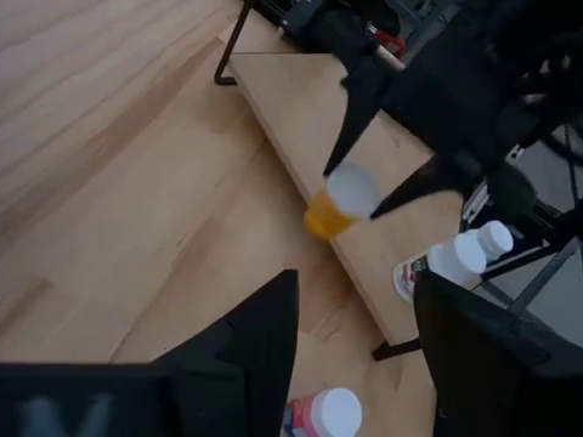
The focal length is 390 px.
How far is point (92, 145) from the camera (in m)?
0.389
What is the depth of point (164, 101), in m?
0.459
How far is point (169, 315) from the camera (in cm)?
35.3
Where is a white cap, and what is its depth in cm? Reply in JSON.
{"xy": [337, 410], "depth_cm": 31.2}
